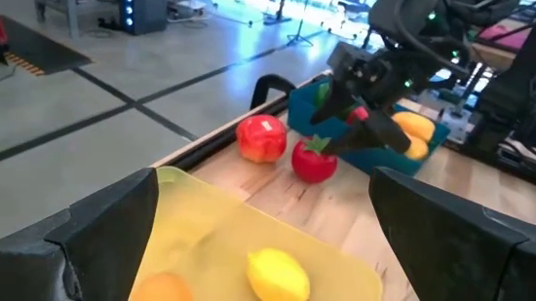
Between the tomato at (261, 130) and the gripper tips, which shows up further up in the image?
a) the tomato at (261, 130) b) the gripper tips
a

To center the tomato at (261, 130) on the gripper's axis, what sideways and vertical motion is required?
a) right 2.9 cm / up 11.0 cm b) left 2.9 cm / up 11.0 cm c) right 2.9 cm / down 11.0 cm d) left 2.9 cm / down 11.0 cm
c

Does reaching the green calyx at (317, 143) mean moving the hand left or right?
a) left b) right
b

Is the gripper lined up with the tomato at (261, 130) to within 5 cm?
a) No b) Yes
a

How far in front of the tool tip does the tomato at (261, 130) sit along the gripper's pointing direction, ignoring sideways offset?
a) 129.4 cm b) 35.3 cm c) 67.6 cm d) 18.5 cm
b

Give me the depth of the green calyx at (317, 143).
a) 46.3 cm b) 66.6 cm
a

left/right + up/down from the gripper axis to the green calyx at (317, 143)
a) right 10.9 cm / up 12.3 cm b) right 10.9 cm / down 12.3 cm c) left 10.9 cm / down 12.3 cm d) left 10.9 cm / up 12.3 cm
b

